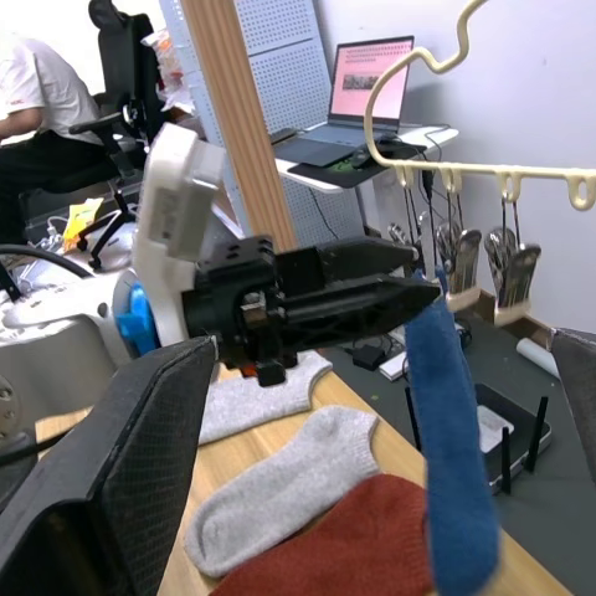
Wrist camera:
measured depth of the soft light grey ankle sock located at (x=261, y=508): 0.374 m
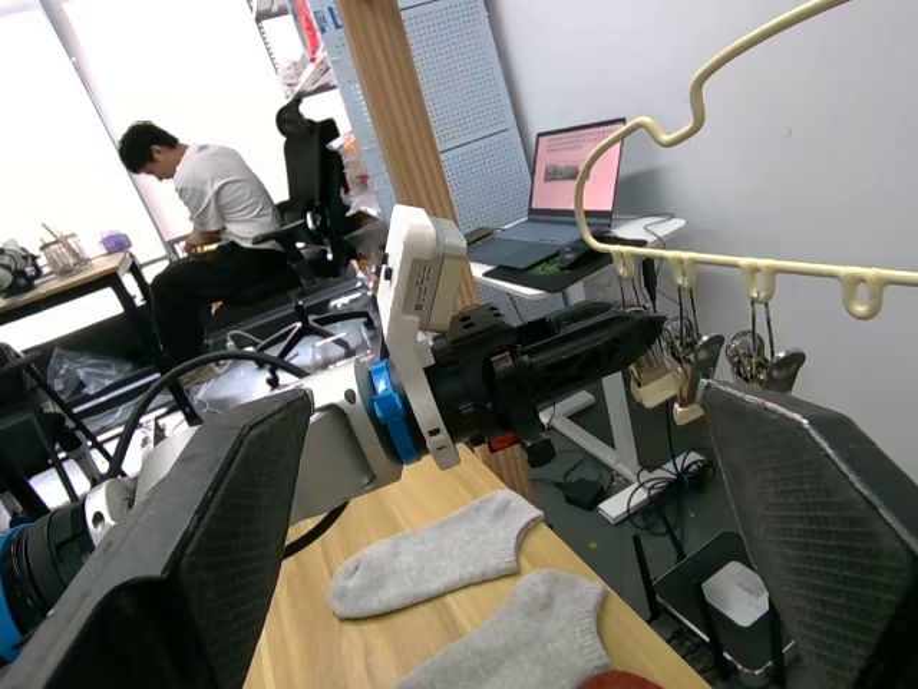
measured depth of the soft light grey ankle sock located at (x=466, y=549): 0.474 m
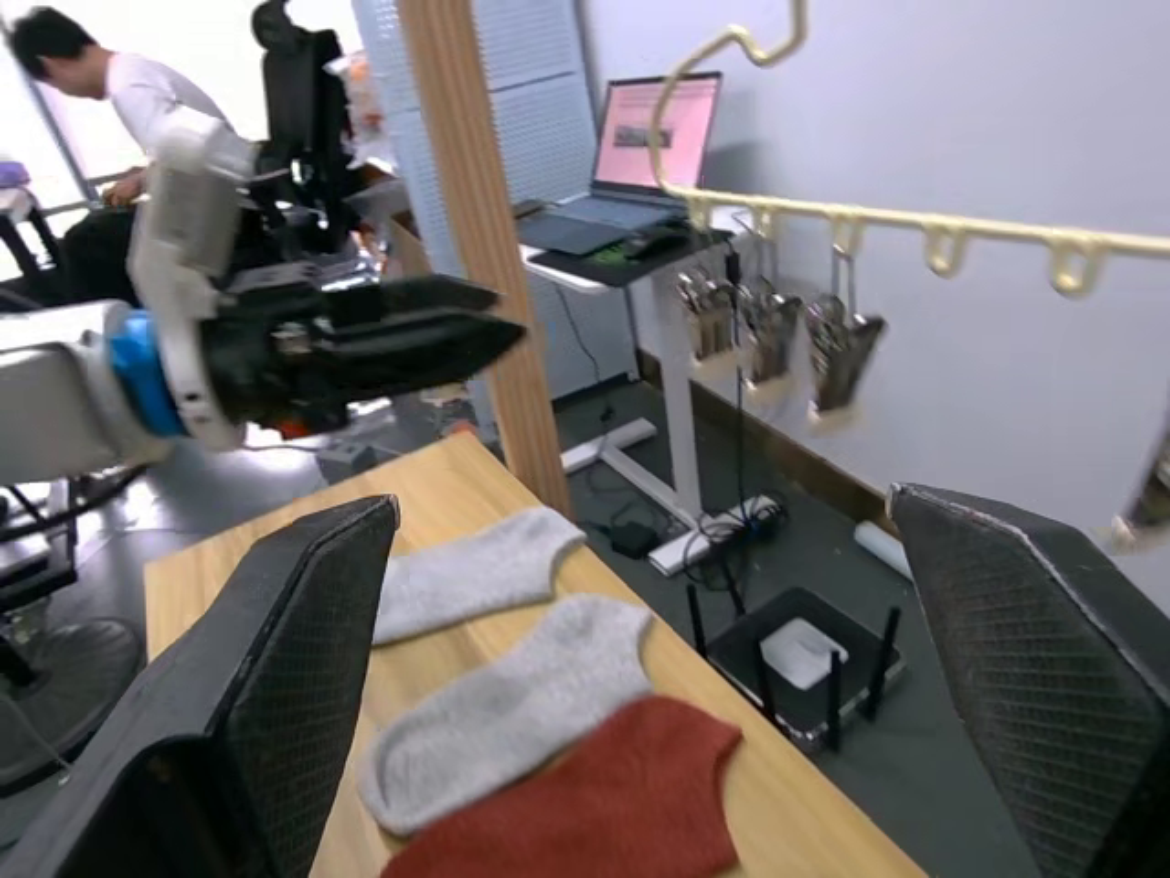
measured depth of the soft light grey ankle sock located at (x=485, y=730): 0.387 m
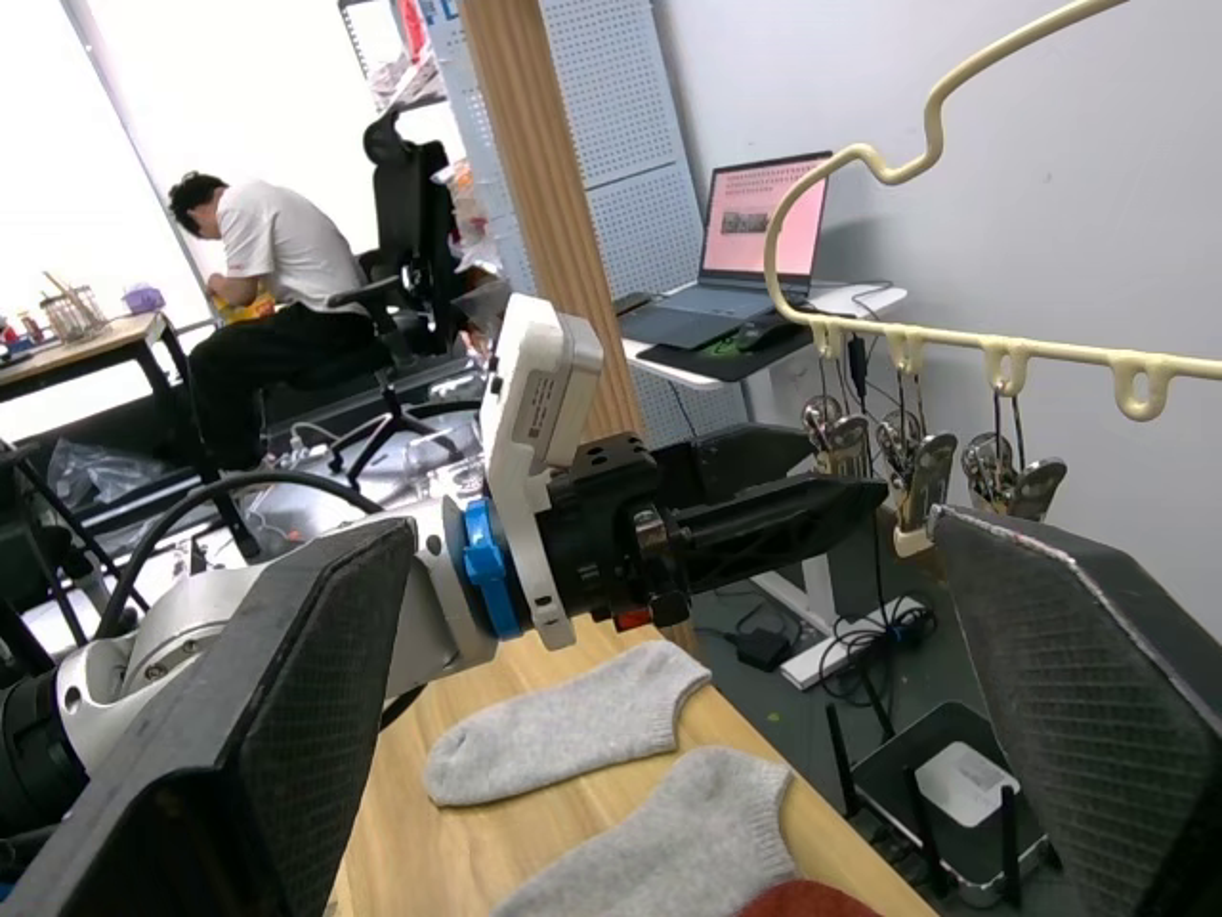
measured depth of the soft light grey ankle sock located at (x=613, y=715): 0.475 m
